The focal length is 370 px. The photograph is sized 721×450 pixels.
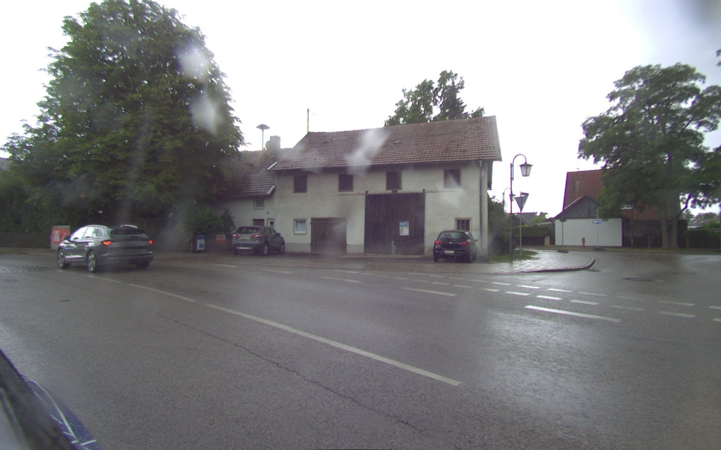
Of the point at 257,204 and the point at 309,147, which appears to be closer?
the point at 257,204

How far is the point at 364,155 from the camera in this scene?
23683 mm

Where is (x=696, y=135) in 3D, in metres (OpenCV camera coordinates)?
(26.62, -6.72, 29.21)

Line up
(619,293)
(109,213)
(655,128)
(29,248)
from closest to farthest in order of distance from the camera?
1. (619,293)
2. (109,213)
3. (29,248)
4. (655,128)

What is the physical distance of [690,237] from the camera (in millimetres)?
32309

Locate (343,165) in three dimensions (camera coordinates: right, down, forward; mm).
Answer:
(-685, -3413, 22651)

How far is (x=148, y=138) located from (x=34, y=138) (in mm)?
6397

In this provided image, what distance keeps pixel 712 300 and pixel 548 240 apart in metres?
34.4

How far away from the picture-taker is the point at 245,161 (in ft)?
84.4

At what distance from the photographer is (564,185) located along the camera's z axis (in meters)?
46.6

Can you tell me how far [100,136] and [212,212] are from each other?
6797 millimetres

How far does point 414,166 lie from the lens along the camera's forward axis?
72.2 ft

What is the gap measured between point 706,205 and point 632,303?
33.4 metres

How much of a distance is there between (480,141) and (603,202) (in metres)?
18.7

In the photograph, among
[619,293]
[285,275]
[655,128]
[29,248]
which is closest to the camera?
[619,293]

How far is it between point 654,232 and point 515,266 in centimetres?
2853

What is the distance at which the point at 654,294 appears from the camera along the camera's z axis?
26.1 ft

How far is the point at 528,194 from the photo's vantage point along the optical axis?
715 inches

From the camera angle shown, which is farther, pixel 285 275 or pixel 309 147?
pixel 309 147

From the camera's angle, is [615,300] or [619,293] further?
[619,293]

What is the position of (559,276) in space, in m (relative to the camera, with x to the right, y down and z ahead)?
(6.45, 1.61, 11.79)

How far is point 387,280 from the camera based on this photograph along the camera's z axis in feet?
34.6

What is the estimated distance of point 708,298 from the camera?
24.7 ft
